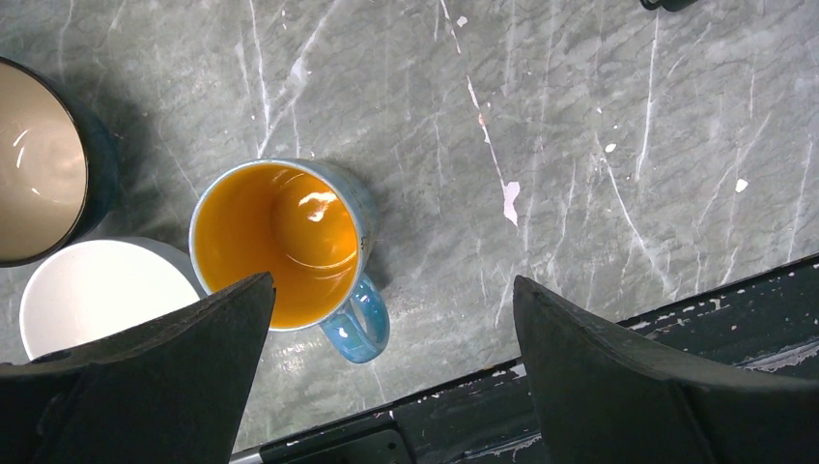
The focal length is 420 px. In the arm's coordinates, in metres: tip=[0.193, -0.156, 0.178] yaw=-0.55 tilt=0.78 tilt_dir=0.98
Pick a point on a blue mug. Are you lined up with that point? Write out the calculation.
Blue mug: at (274, 205)
Going straight down, the gripper lands at: (391, 232)
Offset right in the image ~ -0.084 m
Offset up in the image ~ 0.020 m
Image right, in the arm's axes = (cos(yaw), sin(yaw)) = (cos(-0.55), sin(-0.55)) = (0.853, -0.523)
Image up, in the arm's axes = (-sin(yaw), cos(yaw)) = (0.523, 0.853)
Move = offset right * image right + offset up * image up = -0.084 * (0.853, -0.523) + 0.020 * (0.523, 0.853) = (-0.061, 0.061) m
New position = tip + move = (0.193, -0.156) + (-0.061, 0.061) = (0.132, -0.095) m
Length of the move = sqrt((-0.061)**2 + 0.061**2) = 0.086 m
Lined up (within 0.02 m)? 0.086 >= 0.02, so no
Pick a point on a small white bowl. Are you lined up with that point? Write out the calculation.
Small white bowl: at (109, 284)
Going straight down, the gripper lands at: (391, 232)
Offset right in the image ~ -0.178 m
Offset up in the image ~ -0.028 m
Image right, in the arm's axes = (cos(yaw), sin(yaw)) = (cos(-0.55), sin(-0.55)) = (0.853, -0.523)
Image up, in the arm's axes = (-sin(yaw), cos(yaw)) = (0.523, 0.853)
Move = offset right * image right + offset up * image up = -0.178 * (0.853, -0.523) + (-0.028) * (0.523, 0.853) = (-0.166, 0.069) m
New position = tip + move = (0.193, -0.156) + (-0.166, 0.069) = (0.027, -0.087) m
Length of the move = sqrt((-0.166)**2 + 0.069**2) = 0.180 m
Lined up (within 0.02 m)? 0.180 >= 0.02, so no
